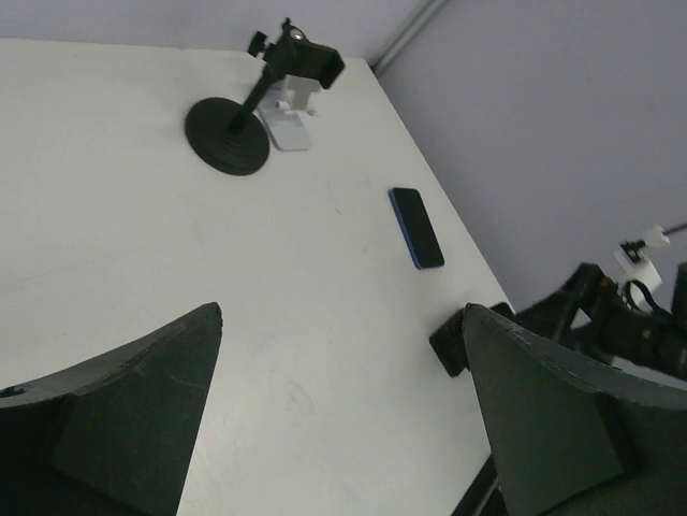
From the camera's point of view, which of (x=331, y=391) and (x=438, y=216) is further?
(x=438, y=216)

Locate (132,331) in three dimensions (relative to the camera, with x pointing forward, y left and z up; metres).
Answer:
(0.387, 0.198, -0.062)

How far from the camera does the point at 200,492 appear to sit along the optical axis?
367 mm

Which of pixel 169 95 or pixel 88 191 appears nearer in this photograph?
pixel 88 191

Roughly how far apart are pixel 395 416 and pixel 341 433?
0.284ft

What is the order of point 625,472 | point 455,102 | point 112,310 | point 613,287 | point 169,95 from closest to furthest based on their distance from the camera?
point 625,472 < point 112,310 < point 613,287 < point 169,95 < point 455,102

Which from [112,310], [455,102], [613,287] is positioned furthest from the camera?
[455,102]

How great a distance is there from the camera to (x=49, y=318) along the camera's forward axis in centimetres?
35.3

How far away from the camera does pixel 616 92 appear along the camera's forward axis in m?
0.64

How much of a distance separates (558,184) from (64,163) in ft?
2.40

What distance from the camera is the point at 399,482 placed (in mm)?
495

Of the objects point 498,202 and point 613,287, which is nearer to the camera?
point 613,287

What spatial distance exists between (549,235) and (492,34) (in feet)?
1.22

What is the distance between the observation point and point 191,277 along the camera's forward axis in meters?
0.44

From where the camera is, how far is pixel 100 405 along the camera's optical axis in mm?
77

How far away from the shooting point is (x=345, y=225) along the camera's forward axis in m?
0.62

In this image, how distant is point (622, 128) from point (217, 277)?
2.121 ft

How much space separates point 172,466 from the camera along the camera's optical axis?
4.24 inches

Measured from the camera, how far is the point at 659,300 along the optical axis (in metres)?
0.69

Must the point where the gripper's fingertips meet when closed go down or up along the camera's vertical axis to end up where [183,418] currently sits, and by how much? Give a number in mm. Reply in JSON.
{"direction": "down", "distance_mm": 25}

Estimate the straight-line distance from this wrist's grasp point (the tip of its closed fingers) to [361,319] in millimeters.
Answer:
416

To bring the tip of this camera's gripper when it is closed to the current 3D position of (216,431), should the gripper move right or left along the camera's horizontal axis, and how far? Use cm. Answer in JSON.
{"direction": "left", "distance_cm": 12.1}

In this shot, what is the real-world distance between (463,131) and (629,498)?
82.9 cm

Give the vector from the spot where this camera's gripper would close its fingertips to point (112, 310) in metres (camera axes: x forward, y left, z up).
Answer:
(0.235, 0.213, -0.024)

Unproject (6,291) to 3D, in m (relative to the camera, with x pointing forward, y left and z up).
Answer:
(0.342, 0.279, -0.022)

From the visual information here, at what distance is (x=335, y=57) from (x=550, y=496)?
1.433ft

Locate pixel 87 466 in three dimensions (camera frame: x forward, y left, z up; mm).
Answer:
(73, 45, -35)
